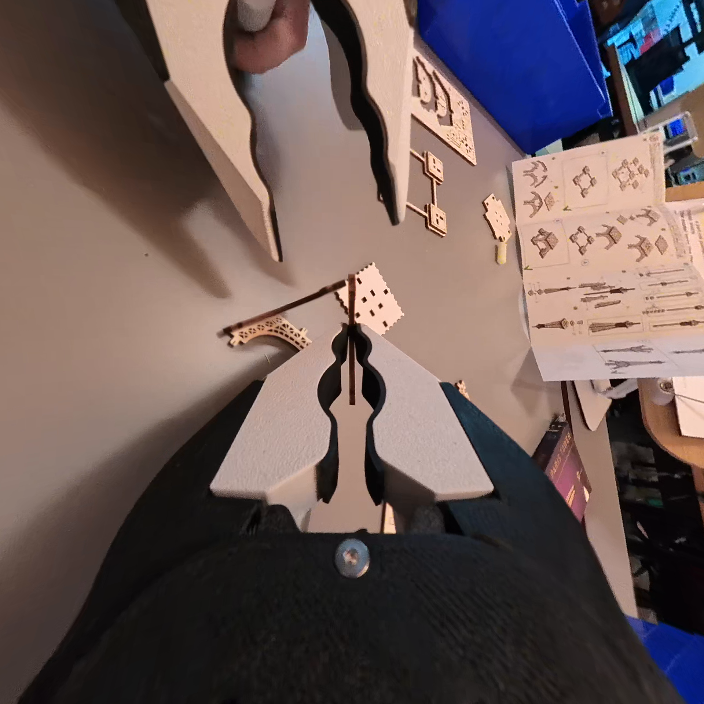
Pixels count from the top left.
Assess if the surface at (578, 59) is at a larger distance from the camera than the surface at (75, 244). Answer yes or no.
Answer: yes
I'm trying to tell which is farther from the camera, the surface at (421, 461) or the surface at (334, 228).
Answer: the surface at (334, 228)
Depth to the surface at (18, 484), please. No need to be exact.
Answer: 10 cm
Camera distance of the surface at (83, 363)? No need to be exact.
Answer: 12 cm
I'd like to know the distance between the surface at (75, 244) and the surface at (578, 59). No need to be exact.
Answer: 51 cm
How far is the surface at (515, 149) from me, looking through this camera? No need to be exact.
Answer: 45 cm
